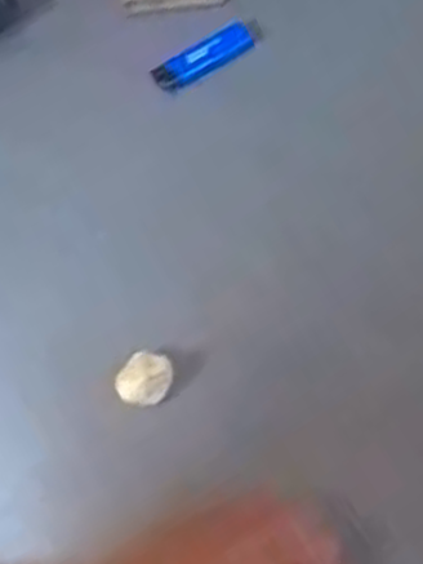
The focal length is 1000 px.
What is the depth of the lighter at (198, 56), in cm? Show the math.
Edges: (158, 85), (257, 26)
Real size ≈ 8.3 cm
Apparent size = √((257 − 158)² + (85 − 26)²) = 115 px
Depth = focal length × real size ÷ apparent size = 1000 × 8.3 ÷ 115 = 72.2 cm
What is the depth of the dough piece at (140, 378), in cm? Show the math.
Edges: (114, 379), (174, 379)
Real size ≈ 3.6 cm
Apparent size = 174 − 114 = 60 px
Depth = focal length × real size ÷ apparent size = 1000 × 3.6 ÷ 60 = 60.0 cm
